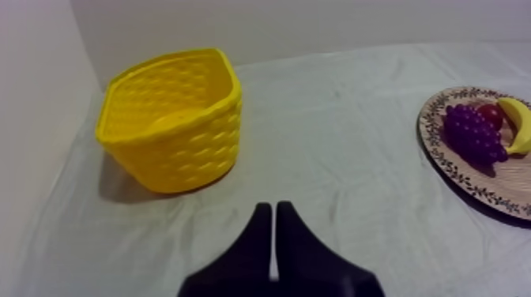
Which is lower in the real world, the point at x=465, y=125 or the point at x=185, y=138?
the point at x=465, y=125

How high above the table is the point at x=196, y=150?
around 7.5 centimeters

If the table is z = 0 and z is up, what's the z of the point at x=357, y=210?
around 0.0 centimeters

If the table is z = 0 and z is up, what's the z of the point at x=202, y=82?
around 5.4 centimeters

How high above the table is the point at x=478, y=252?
around 0.0 centimeters

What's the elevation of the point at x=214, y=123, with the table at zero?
around 10.0 centimeters

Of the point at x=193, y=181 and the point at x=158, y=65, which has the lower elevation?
the point at x=193, y=181

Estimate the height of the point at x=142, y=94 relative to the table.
around 6.6 centimeters

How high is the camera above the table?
around 28.2 centimeters

